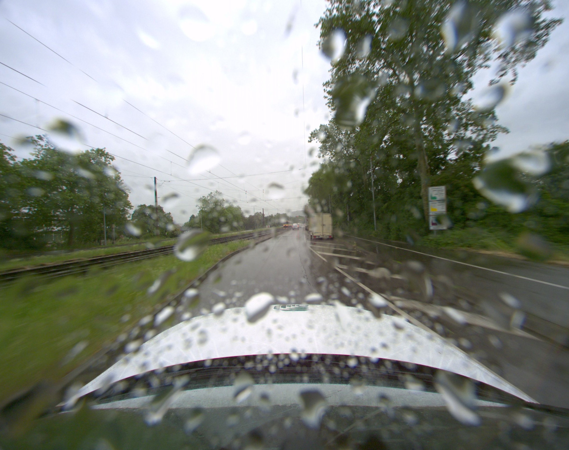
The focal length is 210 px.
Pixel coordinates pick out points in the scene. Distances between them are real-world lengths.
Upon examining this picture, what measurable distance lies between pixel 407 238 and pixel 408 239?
21 centimetres

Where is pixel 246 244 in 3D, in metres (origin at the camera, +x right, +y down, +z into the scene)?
(-2.89, 1.44, 14.73)

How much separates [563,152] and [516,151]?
3230cm

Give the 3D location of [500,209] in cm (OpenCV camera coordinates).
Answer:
(973, -63, 976)

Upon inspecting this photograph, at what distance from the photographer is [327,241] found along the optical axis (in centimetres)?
2056

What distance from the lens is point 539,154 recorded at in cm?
3072

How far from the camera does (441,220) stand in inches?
439

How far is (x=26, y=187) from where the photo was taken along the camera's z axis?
2193 cm

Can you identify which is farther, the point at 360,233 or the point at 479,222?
the point at 360,233

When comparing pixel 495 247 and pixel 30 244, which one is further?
pixel 30 244

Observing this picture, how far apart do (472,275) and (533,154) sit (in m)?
35.3

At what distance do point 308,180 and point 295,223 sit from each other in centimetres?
1240

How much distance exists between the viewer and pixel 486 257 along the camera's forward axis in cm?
1009

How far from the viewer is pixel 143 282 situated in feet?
14.6

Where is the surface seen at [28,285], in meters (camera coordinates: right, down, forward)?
(-4.71, 1.11, 3.85)

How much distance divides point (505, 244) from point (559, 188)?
36.1m

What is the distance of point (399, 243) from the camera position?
1197cm

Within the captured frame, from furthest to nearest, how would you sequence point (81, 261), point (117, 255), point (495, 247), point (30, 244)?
point (30, 244) > point (117, 255) > point (81, 261) > point (495, 247)

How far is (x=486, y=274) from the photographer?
1001cm

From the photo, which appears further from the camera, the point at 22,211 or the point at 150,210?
the point at 150,210

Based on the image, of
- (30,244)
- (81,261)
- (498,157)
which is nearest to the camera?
(81,261)

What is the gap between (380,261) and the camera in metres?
8.43

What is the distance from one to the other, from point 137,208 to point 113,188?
3095 centimetres
